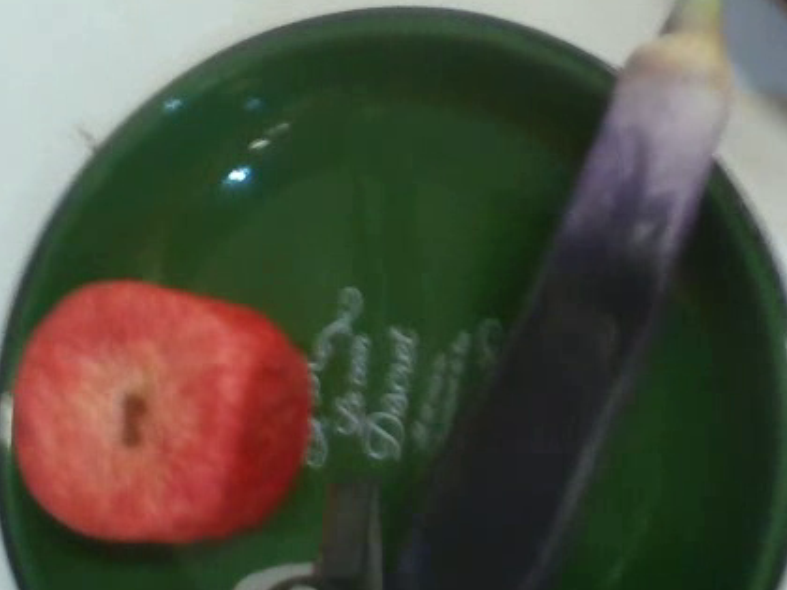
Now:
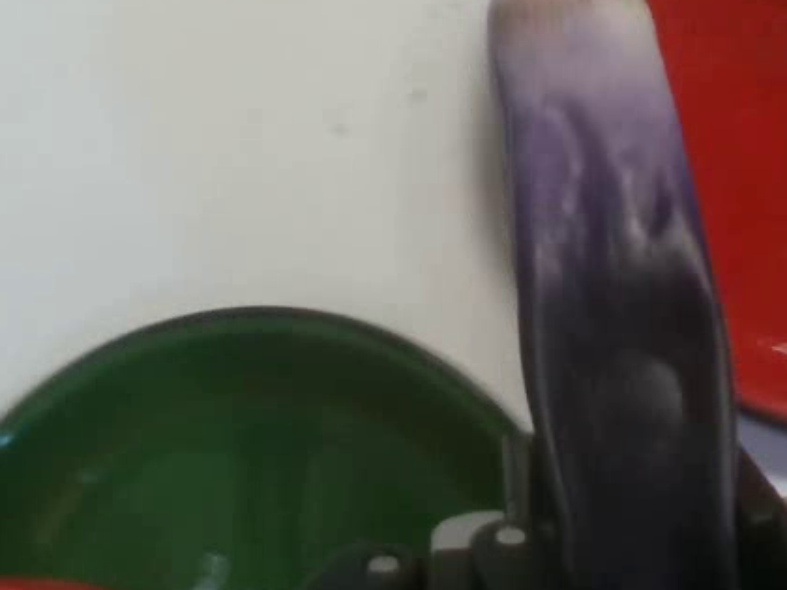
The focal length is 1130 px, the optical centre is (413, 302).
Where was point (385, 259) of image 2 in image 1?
out of view
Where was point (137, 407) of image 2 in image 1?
[272, 124]
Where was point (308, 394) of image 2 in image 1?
[460, 112]
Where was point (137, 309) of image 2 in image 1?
[269, 28]
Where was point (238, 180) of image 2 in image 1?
out of view
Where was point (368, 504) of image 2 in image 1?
[525, 235]
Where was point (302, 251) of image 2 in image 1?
out of view
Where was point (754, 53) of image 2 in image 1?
out of view
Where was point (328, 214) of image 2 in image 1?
out of view
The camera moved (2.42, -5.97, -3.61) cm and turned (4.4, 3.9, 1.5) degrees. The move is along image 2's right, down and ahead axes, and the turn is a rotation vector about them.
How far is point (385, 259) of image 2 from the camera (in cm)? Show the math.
Same point in image 1: out of view, so can't triangulate
Depth by eye ≈ 38.8 cm
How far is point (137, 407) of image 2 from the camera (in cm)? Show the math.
Same point in image 1: (272, 124)
Lens distortion: small
Corrected for the turn = (272, 124) rotated by (-4.4, -3.9, -1.5) degrees = (191, 215)
Shift in y = 215 - 407 = -192 px
Pixels from centre = 215 - 302 = -87 px
Depth = (focal length · move down - pixels from centre · move ahead) / shift = (1130 · (-5.97) - (-87) · (-3.61)) / (-192) = (-6746.1 - 314.07) / (-192) = -7060.17 / (-192) = 36.8 cm
